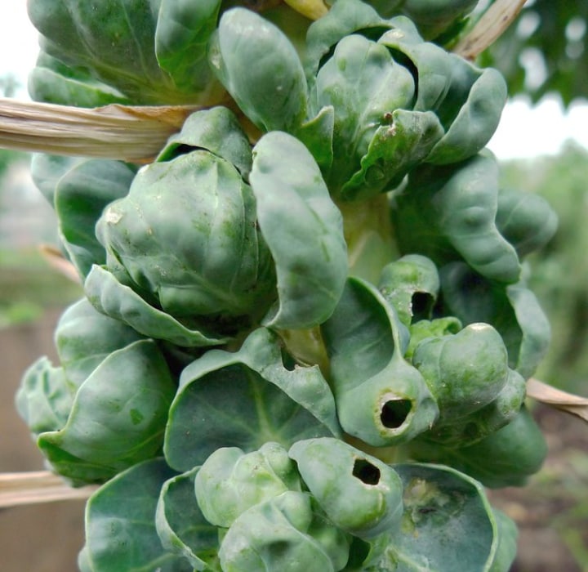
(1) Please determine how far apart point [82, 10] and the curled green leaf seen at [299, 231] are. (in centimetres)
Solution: 9.3 cm
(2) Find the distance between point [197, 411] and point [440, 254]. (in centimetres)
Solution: 8.4 cm
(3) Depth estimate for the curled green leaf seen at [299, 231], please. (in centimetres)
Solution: 22.0 cm
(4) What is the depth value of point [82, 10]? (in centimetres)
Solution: 26.4 cm
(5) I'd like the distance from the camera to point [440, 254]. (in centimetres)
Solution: 29.0 cm
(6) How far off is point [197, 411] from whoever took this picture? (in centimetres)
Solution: 25.7 cm
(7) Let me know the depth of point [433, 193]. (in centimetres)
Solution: 28.0 cm
